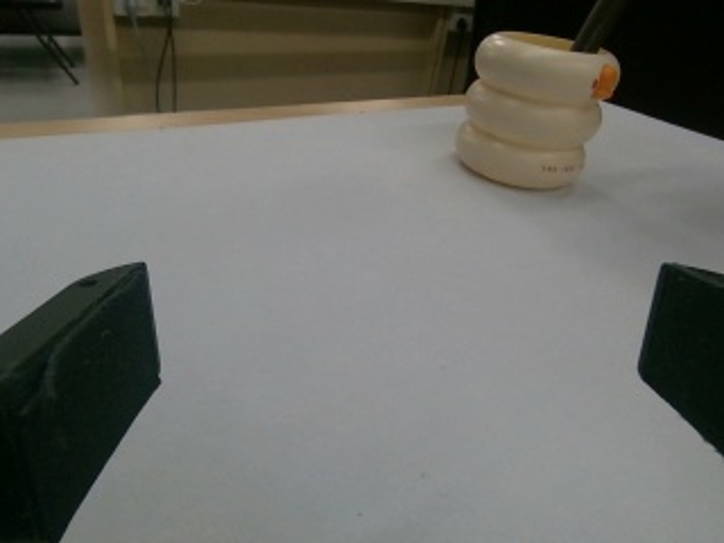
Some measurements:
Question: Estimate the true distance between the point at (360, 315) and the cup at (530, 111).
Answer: Approx. 21.6 centimeters

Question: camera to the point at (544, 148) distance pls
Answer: Approx. 36.2 centimeters

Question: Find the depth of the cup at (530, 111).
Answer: Approx. 35.1 centimeters

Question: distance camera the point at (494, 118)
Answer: Approx. 36.4 centimeters

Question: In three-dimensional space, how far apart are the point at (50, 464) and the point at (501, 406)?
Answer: Approx. 16.7 centimeters

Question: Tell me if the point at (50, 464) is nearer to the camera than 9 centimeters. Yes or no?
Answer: Yes

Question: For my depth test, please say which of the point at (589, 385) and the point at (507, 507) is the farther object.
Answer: The point at (589, 385)

